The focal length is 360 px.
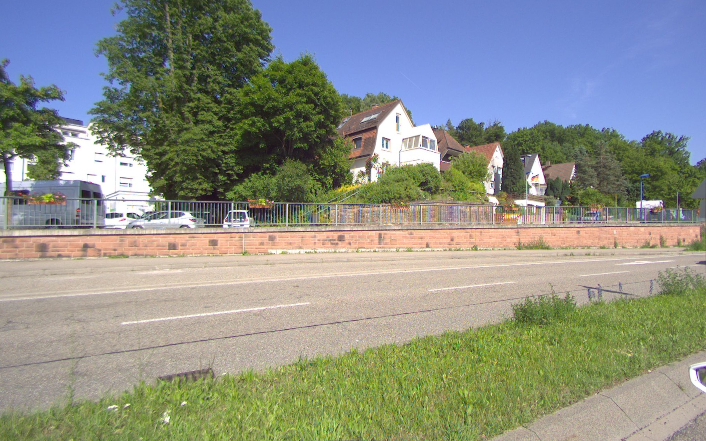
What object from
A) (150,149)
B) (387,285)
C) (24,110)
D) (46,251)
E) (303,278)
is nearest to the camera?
(387,285)

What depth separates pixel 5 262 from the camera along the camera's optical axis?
10400 mm

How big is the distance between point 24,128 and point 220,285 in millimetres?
9991

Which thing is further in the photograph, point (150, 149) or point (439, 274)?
point (150, 149)

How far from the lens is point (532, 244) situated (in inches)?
826

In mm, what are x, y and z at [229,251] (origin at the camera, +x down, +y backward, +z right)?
(1116, -14618, -5105)

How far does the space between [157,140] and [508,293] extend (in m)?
29.3

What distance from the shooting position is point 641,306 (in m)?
5.70

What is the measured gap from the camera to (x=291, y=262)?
1237 centimetres

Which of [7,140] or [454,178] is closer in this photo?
[7,140]

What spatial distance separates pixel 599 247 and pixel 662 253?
108 inches

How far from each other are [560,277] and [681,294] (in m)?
3.39

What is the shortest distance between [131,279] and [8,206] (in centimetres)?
852

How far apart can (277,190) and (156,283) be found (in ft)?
60.6

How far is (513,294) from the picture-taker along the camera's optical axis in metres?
7.66

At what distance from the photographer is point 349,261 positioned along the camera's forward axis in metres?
12.9

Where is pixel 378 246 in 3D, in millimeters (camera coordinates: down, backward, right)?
(1078, -17409, 1072)

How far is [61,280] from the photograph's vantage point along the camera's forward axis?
8442 millimetres

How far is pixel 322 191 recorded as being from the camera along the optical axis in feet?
101

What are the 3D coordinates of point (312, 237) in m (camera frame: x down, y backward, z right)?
(0.60, -16.20, -1.95)

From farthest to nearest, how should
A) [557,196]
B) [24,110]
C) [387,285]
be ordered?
[557,196] > [24,110] > [387,285]

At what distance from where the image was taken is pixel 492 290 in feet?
26.5

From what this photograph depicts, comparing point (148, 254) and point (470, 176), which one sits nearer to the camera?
point (148, 254)
